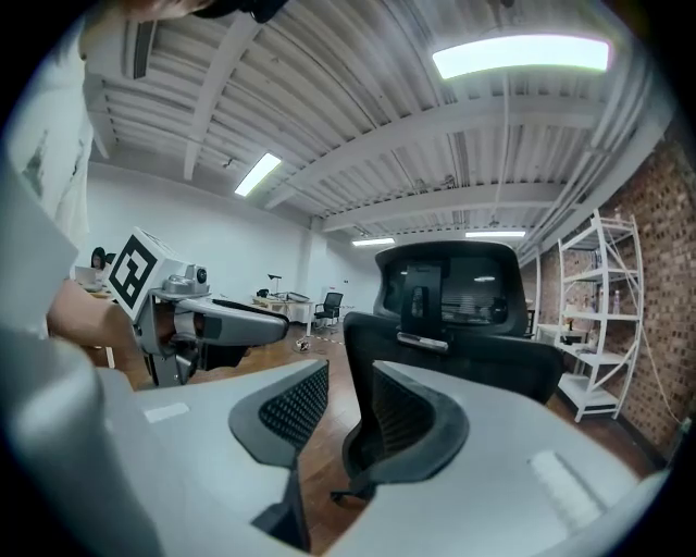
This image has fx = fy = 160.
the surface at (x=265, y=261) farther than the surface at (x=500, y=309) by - 3.27 m
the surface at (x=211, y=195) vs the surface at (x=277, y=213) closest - the surface at (x=211, y=195)
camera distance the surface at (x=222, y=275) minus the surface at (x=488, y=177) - 0.90 m
